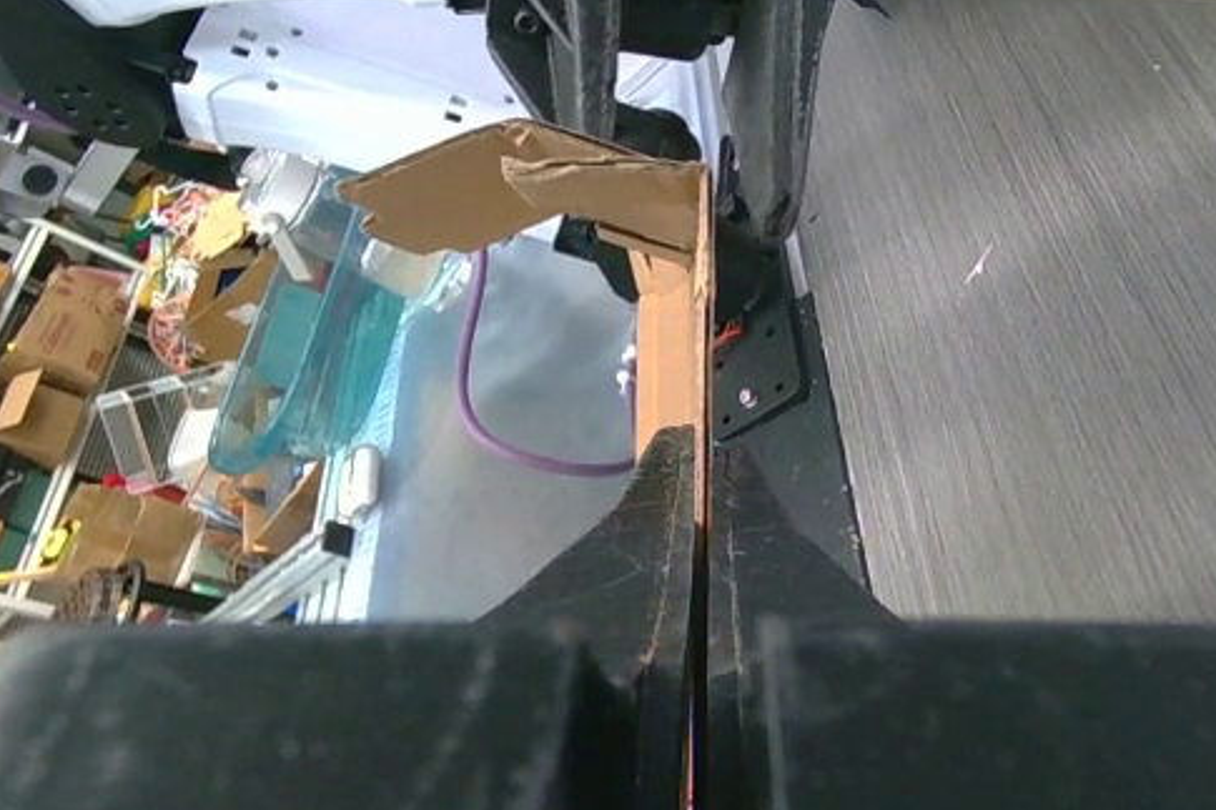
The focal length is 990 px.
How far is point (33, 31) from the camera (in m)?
0.413
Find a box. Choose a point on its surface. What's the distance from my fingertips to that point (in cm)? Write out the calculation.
Where the fingertips would meet: pixel (704, 451), depth ≈ 14.9 cm
Box: pixel (36, 422), depth ≈ 332.3 cm
Forward = object depth − fingertip depth = 332.3 − 14.9 = 317.4 cm
Right of the fingertips ≈ -234.6 cm
Down from the fingertips ≈ 29.0 cm
Distance = √(forward² + right² + down²) = √(317.4² + (-234.6)² + 29.0²) = 395.8 cm
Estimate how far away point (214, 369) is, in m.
3.416
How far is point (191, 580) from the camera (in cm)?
260.1
